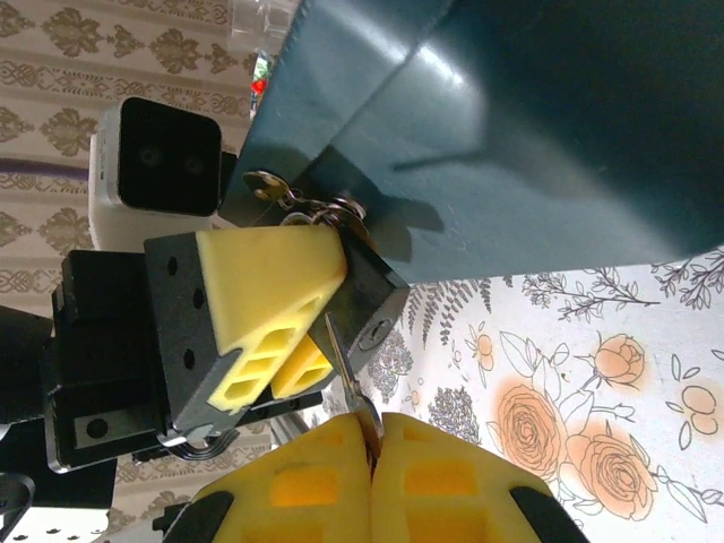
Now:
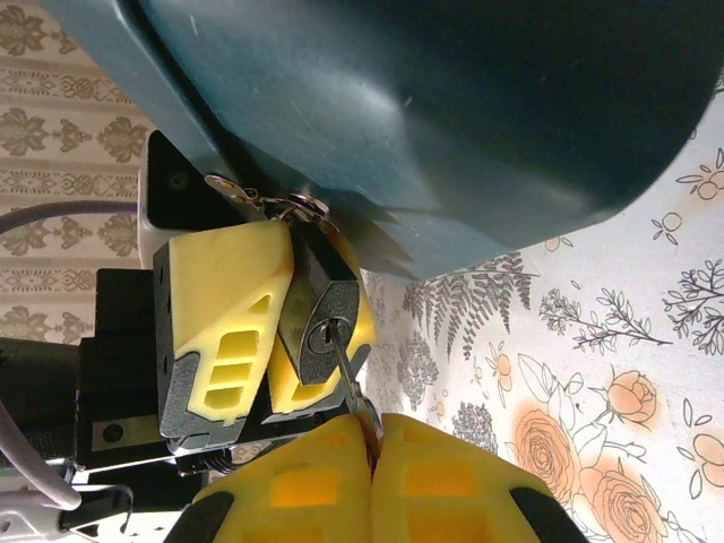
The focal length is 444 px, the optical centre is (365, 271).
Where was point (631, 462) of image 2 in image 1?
[619, 423]
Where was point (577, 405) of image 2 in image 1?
[563, 375]
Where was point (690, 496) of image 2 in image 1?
[679, 447]
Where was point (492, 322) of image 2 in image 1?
[472, 304]
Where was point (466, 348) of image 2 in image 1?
[444, 334]
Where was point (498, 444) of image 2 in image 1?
[479, 425]
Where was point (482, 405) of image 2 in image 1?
[461, 388]
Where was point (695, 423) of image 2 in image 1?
[683, 377]
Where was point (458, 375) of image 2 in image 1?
[435, 361]
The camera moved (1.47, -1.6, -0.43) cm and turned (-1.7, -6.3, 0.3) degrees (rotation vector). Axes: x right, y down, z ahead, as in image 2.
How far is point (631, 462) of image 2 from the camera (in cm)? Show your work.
In image 1: (619, 423)
Lens distortion: small
With the camera's turn undone = (619, 423) rotated by (1.7, 6.3, -0.3) degrees = (686, 417)
Parallax in x = 686 - 631 = 55 px
Pixels from centre = 686 - 365 = 321 px
Depth = (focal length · move right - pixels from centre · move ahead) / parallax = (444 · 1.47 - 321 · (-0.43)) / 55 = (652.68 - (-138.03)) / 55 = 790.71 / 55 = 14.4 cm
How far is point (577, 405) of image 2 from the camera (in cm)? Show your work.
In image 1: (563, 375)
Lens distortion: small
With the camera's turn undone = (563, 375) rotated by (1.7, 6.3, -0.3) degrees = (624, 366)
Parallax in x = 624 - 577 = 47 px
Pixels from centre = 624 - 365 = 259 px
Depth = (focal length · move right - pixels from centre · move ahead) / parallax = (444 · 1.47 - 259 · (-0.43)) / 47 = (652.68 - (-111.37)) / 47 = 764.05 / 47 = 16.3 cm
